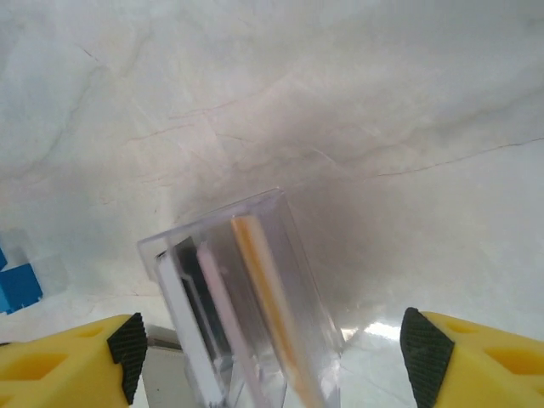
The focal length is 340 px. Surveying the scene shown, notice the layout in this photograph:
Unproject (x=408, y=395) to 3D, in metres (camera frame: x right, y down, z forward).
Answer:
(0.076, 0.103, 0.179)

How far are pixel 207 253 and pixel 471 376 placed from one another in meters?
0.112

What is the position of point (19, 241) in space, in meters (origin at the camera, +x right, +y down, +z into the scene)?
(-0.277, 0.041, 0.369)

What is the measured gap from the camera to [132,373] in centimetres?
8.6

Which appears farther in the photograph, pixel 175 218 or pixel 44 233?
pixel 44 233

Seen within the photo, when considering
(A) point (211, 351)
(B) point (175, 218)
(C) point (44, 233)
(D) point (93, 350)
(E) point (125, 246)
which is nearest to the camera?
(D) point (93, 350)

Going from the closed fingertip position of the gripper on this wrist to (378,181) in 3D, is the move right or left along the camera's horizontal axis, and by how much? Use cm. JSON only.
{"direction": "right", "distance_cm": 5.3}

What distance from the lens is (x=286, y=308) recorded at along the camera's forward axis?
137 millimetres

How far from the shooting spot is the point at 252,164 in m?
0.198

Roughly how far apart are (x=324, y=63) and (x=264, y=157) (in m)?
0.059

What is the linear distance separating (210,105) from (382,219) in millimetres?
121

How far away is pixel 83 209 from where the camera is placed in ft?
0.964

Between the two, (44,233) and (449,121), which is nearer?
(449,121)

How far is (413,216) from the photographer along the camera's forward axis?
15.9 cm

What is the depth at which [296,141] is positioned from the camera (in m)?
0.181

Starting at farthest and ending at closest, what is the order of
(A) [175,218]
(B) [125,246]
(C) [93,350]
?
(B) [125,246], (A) [175,218], (C) [93,350]

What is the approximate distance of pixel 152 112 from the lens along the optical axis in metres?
0.229

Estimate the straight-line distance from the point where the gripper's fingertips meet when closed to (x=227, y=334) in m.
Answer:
0.070

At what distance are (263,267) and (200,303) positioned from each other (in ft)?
0.151

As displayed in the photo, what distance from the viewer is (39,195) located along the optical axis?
1.071 ft

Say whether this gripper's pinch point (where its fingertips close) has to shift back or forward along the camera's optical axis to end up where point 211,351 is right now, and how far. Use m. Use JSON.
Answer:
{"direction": "forward", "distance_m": 0.074}

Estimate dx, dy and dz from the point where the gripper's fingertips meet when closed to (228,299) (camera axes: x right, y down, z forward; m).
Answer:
(-0.020, 0.008, 0.059)

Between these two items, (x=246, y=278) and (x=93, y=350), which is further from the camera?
(x=246, y=278)

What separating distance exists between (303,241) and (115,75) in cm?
18.1

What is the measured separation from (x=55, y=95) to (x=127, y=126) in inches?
3.59

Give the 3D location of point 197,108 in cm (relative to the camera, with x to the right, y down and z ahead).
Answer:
(-4.4, -6.1, 20.9)

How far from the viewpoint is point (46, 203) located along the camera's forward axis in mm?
323
